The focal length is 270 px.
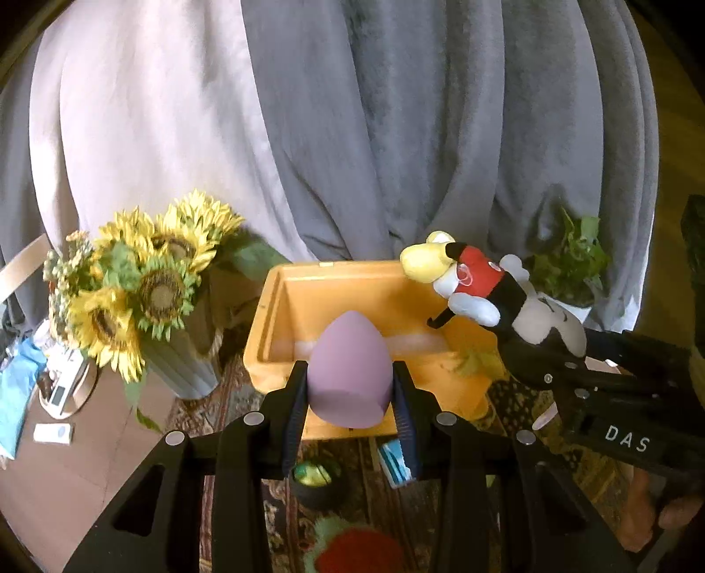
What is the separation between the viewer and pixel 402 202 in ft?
1.224

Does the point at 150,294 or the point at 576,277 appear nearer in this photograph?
the point at 150,294

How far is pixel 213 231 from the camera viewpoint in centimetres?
27.1

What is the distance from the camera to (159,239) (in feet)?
0.790

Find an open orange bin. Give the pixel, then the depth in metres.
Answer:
[375,282], 0.384 metres

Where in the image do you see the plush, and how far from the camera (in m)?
(489, 291), 0.143 m

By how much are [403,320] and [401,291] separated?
56mm

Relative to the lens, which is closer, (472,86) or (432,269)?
(432,269)

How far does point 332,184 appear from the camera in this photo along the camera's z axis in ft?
1.106

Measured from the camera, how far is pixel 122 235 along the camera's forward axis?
0.203 metres

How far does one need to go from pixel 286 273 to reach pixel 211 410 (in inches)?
9.00

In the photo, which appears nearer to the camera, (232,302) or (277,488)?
(277,488)

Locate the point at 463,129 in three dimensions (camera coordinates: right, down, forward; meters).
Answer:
(0.143, -0.212, 0.268)

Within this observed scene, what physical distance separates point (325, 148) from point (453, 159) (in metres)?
0.169

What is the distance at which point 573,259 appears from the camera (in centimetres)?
26.8

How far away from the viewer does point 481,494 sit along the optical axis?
0.044m

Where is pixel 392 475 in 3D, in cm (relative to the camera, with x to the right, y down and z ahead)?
(4.7, 19.3, 24.8)

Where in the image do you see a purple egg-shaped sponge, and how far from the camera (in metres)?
[349, 368], 0.104 metres

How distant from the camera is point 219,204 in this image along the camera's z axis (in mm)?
265

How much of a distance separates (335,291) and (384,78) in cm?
30.0
